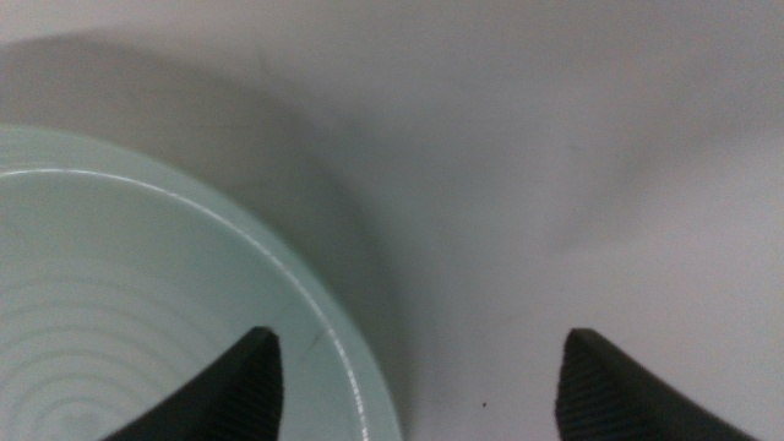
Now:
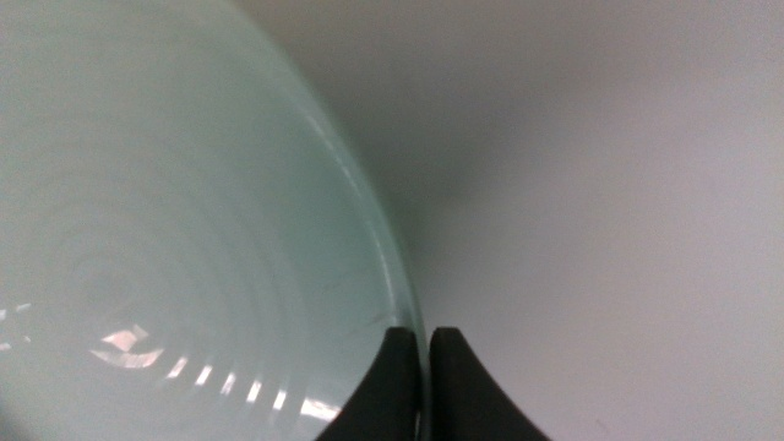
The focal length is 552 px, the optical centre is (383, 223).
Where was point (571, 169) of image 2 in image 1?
[431, 149]
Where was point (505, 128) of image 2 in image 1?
[362, 108]
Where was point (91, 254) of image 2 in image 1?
out of view
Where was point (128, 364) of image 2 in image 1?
out of view
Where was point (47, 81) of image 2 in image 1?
out of view
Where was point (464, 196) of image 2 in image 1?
[328, 181]
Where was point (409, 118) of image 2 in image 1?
[265, 101]
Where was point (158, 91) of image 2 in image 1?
out of view
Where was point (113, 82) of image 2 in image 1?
out of view
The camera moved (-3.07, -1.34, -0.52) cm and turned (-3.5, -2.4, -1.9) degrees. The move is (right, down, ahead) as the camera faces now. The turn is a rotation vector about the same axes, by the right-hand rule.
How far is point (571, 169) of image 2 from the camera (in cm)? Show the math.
In image 1: (431, 149)
Lens distortion: small
Corrected for the turn = (431, 149) rotated by (3.5, 2.4, 1.9) degrees = (458, 116)
Parallax in x = 458 - 571 = -113 px
Pixels from centre = 458 - 383 = 75 px
Depth = (focal length · move right - pixels from centre · move ahead) / parallax = (552 · (-3.07) - 75 · (-0.52)) / (-113) = (-1694.64 - (-39)) / (-113) = -1655.64 / (-113) = 14.7 cm
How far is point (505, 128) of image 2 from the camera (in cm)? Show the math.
In image 1: (362, 108)
Lens distortion: small
Corrected for the turn = (362, 108) rotated by (3.5, 2.4, 1.9) degrees = (389, 72)
Parallax in x = 389 - 505 = -116 px
Pixels from centre = 389 - 383 = 6 px
Depth = (focal length · move right - pixels from centre · move ahead) / parallax = (552 · (-3.07) - 6 · (-0.52)) / (-116) = (-1694.64 - (-3.12)) / (-116) = -1691.52 / (-116) = 14.6 cm
